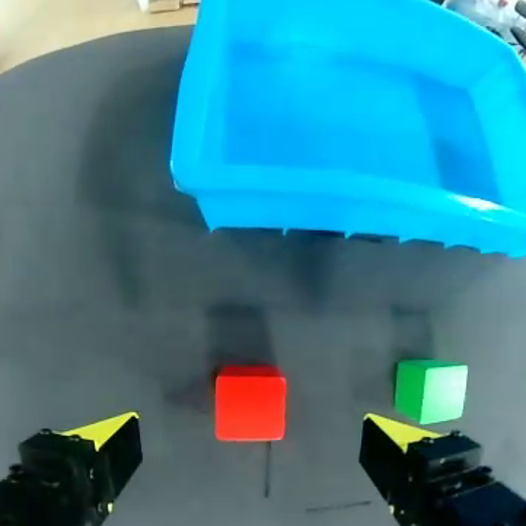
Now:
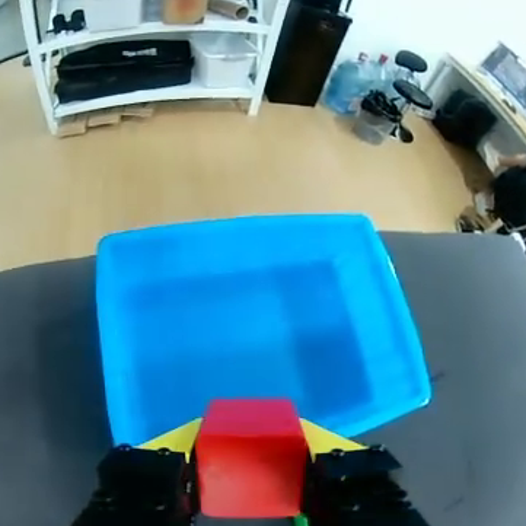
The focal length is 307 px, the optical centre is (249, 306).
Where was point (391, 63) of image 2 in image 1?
[510, 9]
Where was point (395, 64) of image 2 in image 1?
[514, 12]
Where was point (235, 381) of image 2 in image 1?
[355, 152]
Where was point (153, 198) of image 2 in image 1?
hidden
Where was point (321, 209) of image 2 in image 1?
hidden
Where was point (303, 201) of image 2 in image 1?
hidden
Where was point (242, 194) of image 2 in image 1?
hidden
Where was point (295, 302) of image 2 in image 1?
[429, 105]
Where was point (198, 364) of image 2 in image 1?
[310, 122]
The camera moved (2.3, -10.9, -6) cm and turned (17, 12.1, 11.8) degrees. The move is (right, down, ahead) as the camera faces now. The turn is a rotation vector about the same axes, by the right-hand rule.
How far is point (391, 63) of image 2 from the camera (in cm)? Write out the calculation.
Same point in image 1: (510, 9)
Lens distortion: too large to triangulate
Estimated depth ≈ 139.5 cm
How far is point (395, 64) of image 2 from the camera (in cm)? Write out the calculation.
Same point in image 1: (514, 12)
Lens distortion: too large to triangulate
Estimated depth ≈ 140.3 cm
